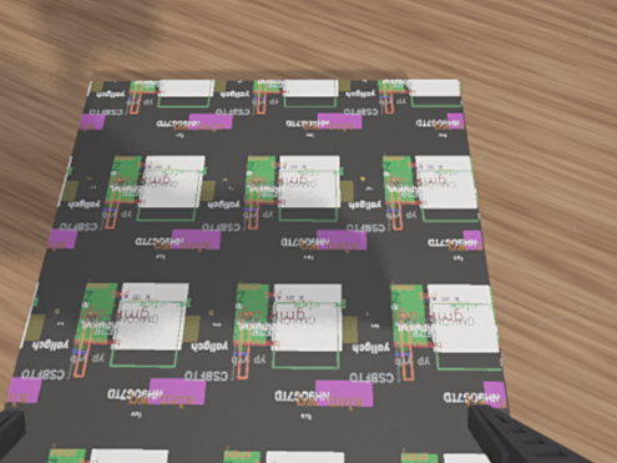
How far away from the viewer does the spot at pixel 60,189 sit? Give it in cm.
23 centimeters.
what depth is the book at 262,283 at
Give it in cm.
17 centimeters.
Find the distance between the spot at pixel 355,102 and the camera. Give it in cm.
20 centimeters.
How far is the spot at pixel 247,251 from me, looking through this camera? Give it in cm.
18 centimeters.
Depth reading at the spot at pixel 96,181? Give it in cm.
19 centimeters.
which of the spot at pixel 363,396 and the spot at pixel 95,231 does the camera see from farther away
The spot at pixel 95,231.
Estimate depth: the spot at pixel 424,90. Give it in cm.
21 centimeters.
